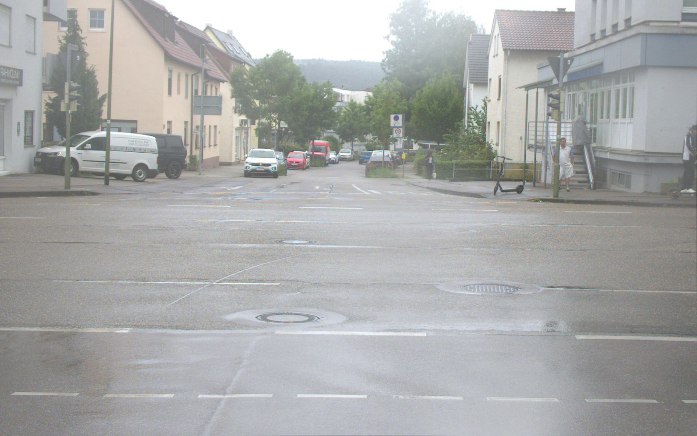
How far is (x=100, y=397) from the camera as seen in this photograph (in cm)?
922

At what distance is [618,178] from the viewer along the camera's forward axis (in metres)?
43.3

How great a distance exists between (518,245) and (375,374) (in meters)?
11.2

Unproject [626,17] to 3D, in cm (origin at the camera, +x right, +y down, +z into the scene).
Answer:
(955, -663, 4232)

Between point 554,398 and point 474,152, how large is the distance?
227 feet

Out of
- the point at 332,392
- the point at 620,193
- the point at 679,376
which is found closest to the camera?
the point at 332,392

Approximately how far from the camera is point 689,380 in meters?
10.0

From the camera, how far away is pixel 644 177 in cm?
3892

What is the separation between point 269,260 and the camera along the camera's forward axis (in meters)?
18.5

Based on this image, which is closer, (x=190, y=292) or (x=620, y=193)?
(x=190, y=292)

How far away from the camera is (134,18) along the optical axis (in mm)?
65617

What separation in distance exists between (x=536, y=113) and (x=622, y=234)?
170 ft

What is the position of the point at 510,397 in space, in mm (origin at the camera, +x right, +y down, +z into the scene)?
(1229, 1363, 9292)

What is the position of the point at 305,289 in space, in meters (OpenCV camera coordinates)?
(-0.51, 0.95, 15.74)

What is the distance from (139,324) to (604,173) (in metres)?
32.2

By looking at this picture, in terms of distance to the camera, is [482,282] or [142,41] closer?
[482,282]

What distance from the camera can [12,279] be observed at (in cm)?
1637

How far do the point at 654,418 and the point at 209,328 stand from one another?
5.51m

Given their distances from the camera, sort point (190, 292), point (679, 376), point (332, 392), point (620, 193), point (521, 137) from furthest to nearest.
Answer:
point (521, 137)
point (620, 193)
point (190, 292)
point (679, 376)
point (332, 392)

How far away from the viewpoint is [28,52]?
43.8m

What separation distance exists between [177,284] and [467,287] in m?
3.71

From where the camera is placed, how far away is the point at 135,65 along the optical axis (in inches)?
2588

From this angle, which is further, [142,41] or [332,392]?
[142,41]
